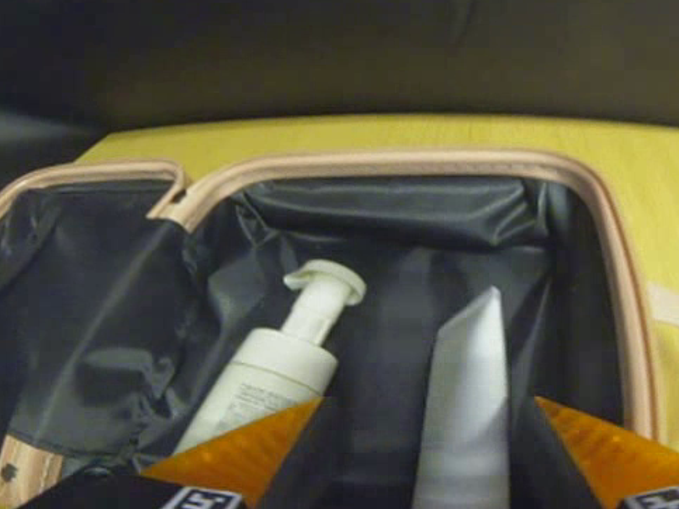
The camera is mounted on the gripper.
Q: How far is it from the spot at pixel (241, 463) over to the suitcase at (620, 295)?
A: 16.0cm.
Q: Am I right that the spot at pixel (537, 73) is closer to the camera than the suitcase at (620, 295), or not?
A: Nope.
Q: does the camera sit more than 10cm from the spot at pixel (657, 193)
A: Yep.
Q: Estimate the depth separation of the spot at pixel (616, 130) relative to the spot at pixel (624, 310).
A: 19.6cm.
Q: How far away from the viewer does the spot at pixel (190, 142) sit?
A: 45.8cm.
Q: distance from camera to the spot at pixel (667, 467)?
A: 6.9cm.
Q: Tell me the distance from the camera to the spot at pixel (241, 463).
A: 10.0cm.
